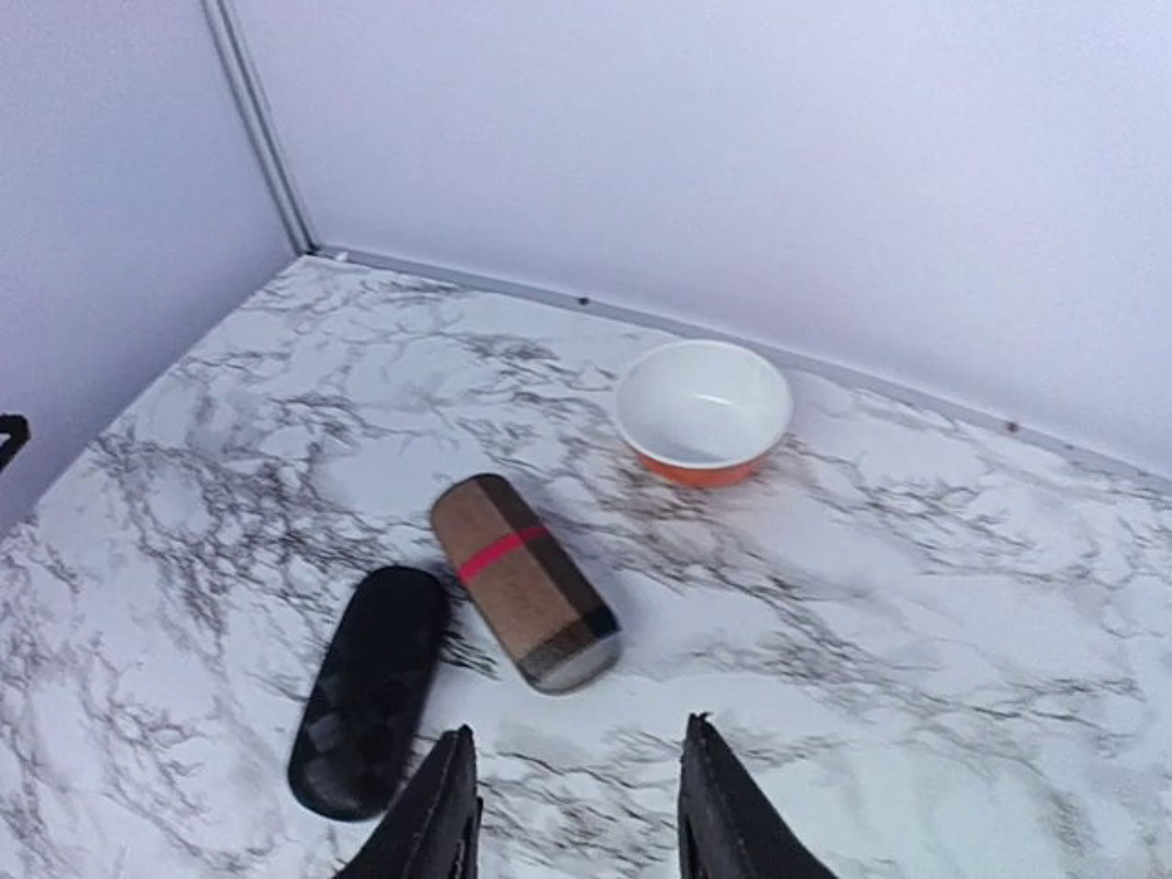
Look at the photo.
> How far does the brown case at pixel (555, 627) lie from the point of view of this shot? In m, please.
The depth is 0.325 meters.
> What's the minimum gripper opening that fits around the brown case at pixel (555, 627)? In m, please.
It measures about 0.057 meters.
